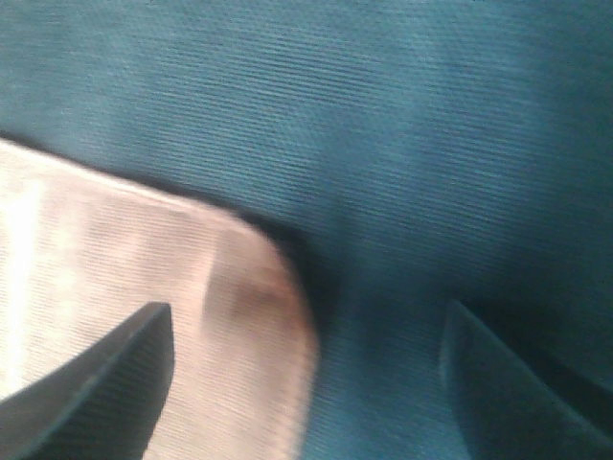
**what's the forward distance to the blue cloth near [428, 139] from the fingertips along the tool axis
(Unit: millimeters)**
17 mm

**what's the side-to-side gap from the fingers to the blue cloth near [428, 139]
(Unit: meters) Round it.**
0.03 m to the right

